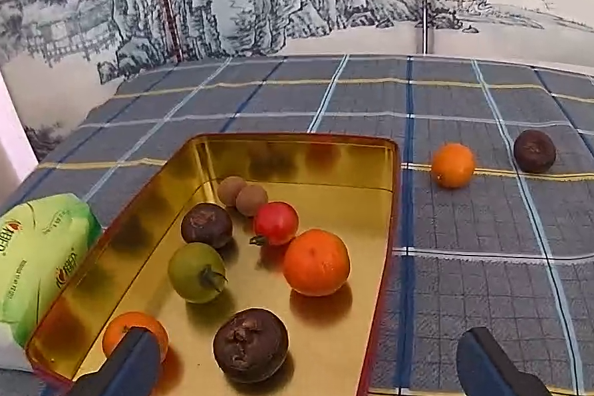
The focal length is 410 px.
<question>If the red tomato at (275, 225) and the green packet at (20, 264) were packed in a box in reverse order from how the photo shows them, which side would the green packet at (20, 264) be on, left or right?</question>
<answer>right</answer>
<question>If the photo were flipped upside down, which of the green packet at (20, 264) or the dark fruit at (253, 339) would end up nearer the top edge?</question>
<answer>the dark fruit</answer>
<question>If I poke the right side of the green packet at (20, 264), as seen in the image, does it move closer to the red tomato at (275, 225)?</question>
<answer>no</answer>
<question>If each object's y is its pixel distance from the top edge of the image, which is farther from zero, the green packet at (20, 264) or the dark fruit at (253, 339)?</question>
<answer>the dark fruit</answer>
